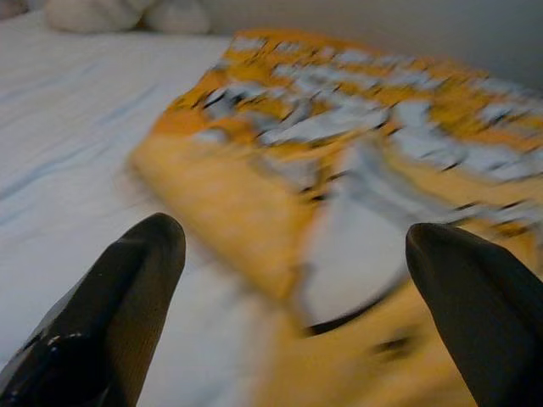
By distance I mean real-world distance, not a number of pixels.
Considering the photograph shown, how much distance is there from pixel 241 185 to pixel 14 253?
192 mm

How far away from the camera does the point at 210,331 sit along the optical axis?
247 millimetres

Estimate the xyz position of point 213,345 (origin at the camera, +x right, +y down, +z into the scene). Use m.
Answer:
(-0.041, 0.100, 0.242)

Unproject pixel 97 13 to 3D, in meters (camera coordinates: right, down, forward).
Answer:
(-0.513, -0.557, 1.011)

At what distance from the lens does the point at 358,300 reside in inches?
9.04

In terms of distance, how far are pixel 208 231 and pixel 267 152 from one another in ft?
0.394

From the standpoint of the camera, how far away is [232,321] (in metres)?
0.251

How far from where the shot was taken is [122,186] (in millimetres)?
354

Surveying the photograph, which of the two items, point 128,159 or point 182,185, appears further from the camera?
point 128,159

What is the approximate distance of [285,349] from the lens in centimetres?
22.9

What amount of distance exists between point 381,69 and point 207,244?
83.5 cm

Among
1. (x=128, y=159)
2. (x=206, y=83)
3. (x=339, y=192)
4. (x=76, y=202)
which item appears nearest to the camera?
(x=339, y=192)

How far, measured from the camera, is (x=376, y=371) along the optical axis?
21.5 cm

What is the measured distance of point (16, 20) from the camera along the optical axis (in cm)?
101.7

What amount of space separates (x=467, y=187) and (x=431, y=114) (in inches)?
11.75

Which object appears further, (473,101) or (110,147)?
(473,101)

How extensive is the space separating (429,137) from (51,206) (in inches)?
20.24

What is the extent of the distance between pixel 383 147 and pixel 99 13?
97.7cm

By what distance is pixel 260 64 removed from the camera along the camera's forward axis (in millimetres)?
830

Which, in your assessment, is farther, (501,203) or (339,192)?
(501,203)

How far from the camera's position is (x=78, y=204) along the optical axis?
12.90 inches

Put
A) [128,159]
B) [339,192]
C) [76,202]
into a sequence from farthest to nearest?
[128,159]
[76,202]
[339,192]

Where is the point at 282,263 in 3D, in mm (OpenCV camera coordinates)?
(8, 46, 259)
